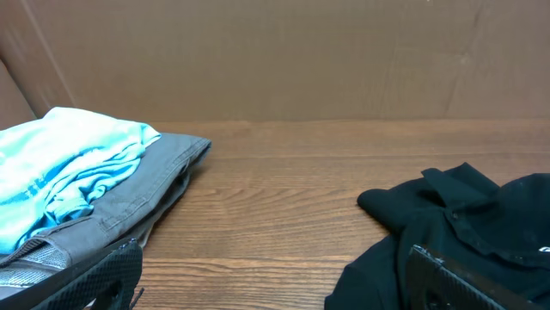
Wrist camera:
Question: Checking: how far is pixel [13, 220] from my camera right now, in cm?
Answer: Pixel [13, 220] sits about 25.2 centimeters away.

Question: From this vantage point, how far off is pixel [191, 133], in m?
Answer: Roughly 0.569 meters from the viewpoint.

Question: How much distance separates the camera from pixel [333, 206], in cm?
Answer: It's 37.0 centimeters away.

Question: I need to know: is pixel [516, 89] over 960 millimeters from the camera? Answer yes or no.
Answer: no

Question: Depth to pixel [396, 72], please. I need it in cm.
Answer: Maybe 56.1 centimeters.

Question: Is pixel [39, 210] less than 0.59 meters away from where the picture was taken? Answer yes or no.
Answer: yes

